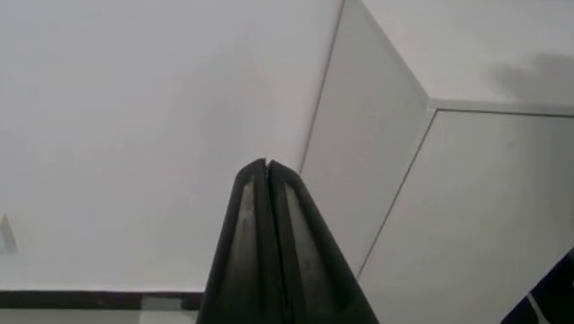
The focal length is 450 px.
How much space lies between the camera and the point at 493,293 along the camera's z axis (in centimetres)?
58.0

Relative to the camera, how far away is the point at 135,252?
2.729 ft

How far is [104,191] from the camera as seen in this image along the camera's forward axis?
72.0 centimetres

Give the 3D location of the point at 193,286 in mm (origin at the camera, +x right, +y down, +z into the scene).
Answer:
(-202, 269, 924)

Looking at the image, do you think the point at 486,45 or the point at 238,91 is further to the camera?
the point at 238,91

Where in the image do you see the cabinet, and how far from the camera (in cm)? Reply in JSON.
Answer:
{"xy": [450, 52], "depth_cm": 43.4}

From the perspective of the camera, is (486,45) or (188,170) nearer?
(486,45)

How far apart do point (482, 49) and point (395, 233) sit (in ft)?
0.629

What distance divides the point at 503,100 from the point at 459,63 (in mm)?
61

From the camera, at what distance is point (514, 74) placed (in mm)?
417

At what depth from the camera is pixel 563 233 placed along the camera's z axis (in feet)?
1.675

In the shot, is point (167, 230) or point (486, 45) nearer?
point (486, 45)

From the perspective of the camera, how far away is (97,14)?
541mm

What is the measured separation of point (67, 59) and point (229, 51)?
0.217 m

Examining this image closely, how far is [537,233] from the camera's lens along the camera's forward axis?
0.501 metres

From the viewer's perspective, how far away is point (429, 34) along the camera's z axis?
460 millimetres

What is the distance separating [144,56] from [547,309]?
0.737 metres

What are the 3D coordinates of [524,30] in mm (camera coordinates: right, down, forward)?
(246, -136, 508)
